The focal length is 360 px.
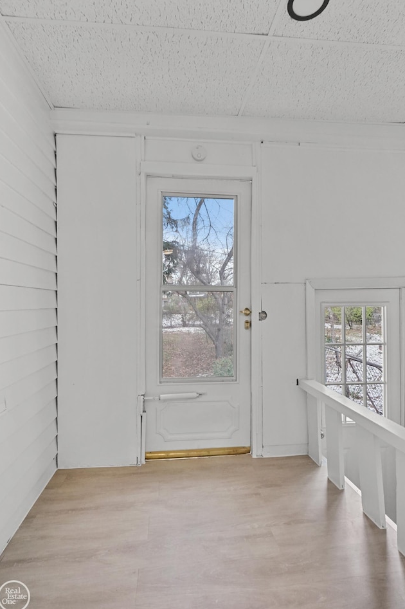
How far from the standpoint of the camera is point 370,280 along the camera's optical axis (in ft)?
8.64

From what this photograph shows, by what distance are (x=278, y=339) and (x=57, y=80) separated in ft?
6.90

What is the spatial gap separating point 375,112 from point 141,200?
1.67 m

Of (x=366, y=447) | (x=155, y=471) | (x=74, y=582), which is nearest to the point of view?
(x=74, y=582)

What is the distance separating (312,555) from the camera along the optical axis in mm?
1584

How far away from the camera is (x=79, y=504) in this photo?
2.00 metres

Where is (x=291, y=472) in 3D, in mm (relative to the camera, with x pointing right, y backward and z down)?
(568, -2326, 1075)

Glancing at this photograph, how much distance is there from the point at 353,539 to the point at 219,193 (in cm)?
216

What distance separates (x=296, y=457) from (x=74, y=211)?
7.43 feet

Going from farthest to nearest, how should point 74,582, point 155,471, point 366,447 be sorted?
point 155,471
point 366,447
point 74,582

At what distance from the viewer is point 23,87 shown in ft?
6.26

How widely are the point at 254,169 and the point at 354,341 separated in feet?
4.72

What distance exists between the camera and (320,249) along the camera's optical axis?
262 cm

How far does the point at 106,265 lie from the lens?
245 cm

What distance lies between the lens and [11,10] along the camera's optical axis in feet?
5.12

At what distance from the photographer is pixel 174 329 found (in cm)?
258

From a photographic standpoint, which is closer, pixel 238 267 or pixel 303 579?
pixel 303 579

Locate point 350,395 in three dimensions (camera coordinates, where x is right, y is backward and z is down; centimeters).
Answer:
(109, -269, 67)

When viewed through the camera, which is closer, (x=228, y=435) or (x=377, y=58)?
(x=377, y=58)

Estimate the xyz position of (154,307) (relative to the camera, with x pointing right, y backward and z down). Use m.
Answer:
(-0.34, -2.56, 0.02)

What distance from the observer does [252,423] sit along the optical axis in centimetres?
259

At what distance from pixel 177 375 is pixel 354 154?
2047 mm

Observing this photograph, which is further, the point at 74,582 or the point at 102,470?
the point at 102,470
